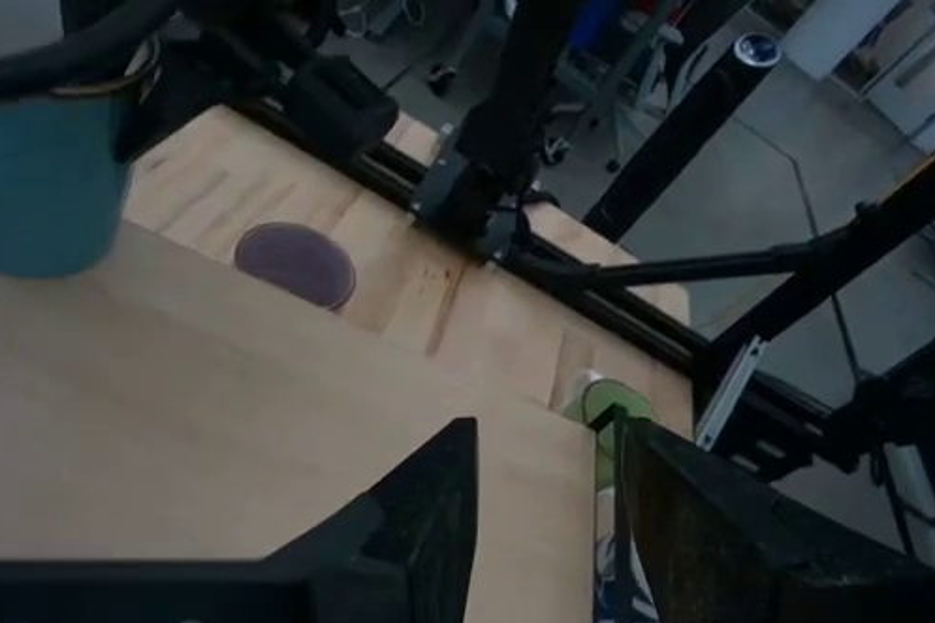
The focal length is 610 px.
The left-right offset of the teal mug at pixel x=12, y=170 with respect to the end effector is 8.1 inches left.
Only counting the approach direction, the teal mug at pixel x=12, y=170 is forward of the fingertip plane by 6.0 inches.
